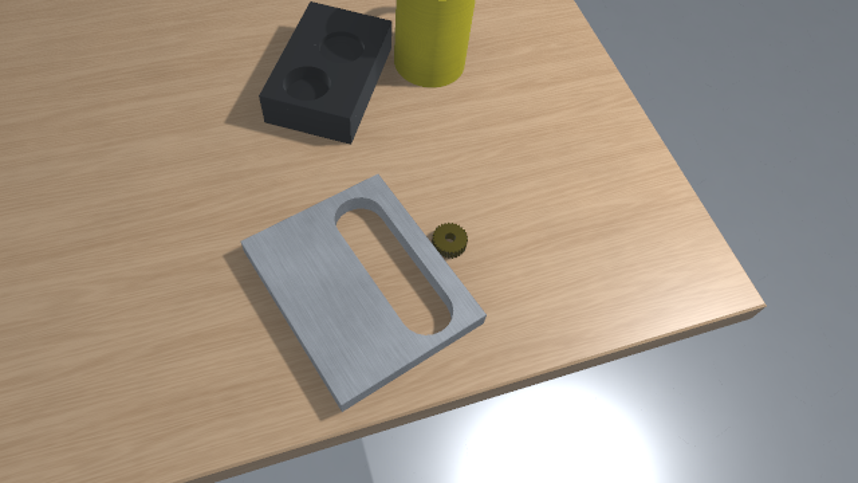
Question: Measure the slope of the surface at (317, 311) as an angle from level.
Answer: 0 deg

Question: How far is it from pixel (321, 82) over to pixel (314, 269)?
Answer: 0.195 meters

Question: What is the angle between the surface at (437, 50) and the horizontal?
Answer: 90 deg

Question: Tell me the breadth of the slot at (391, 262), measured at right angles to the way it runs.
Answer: 0.042 meters

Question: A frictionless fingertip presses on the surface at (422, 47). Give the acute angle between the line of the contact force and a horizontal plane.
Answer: 0 deg

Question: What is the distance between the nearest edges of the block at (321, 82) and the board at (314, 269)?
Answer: 0.051 meters

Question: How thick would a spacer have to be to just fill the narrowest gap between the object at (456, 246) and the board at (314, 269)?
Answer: 0.004 meters

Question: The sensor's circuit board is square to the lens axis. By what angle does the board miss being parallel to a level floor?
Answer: 31 deg

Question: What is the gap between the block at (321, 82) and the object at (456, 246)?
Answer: 0.120 meters

